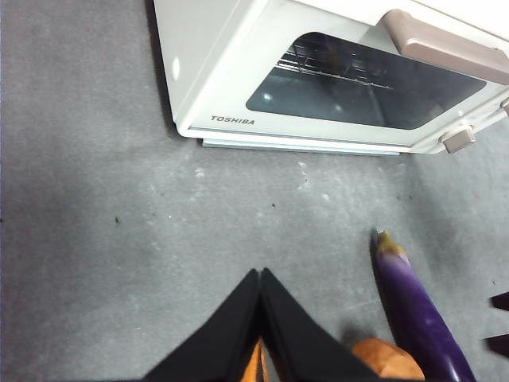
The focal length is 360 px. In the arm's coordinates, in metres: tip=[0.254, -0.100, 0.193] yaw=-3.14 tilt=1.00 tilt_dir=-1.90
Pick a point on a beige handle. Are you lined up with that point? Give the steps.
Beige handle: pixel (421, 41)
Spot straight below the gripper: (149, 352)
Offset right in the picture ~ 0.090 m
Offset up in the picture ~ 0.149 m
Picture right, in the arm's axes = (cos(yaw), sin(yaw)) = (cos(-3.14), sin(-3.14)) = (-1.000, -0.002)
Picture up, in the arm's axes = (-sin(yaw), cos(yaw)) = (0.002, -1.000)
Move = offset right * picture right + offset up * picture up = 0.090 * (-1.000, -0.002) + 0.149 * (0.002, -1.000) = (-0.090, -0.149) m
Target = tip + move = (0.254, -0.100) + (-0.090, -0.149) = (0.164, -0.249) m
Distance to move = sqrt((-0.090)**2 + (-0.149)**2) = 0.174 m
Lined up (within 0.02 m)? 0.174 >= 0.02, so no
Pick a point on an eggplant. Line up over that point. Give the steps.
Eggplant: pixel (421, 332)
Spot straight below the gripper: (149, 352)
Offset right in the picture ~ 0.247 m
Offset up in the picture ~ 0.032 m
Picture right, in the arm's axes = (cos(yaw), sin(yaw)) = (cos(-3.14), sin(-3.14)) = (-1.000, -0.002)
Picture up, in the arm's axes = (-sin(yaw), cos(yaw)) = (0.002, -1.000)
Move = offset right * picture right + offset up * picture up = 0.247 * (-1.000, -0.002) + 0.032 * (0.002, -1.000) = (-0.247, -0.032) m
Target = tip + move = (0.254, -0.100) + (-0.247, -0.032) = (0.007, -0.132) m
Distance to move = sqrt((-0.247)**2 + (-0.032)**2) = 0.249 m
Lined up to begin with (within 0.02 m)? 0.249 >= 0.02, so no
